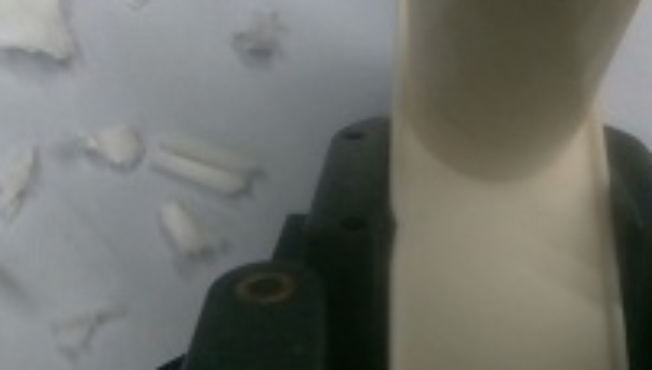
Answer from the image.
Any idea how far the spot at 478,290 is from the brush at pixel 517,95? Approximately 2.5 cm
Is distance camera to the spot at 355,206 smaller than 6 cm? No
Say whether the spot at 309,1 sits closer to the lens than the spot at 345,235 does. No
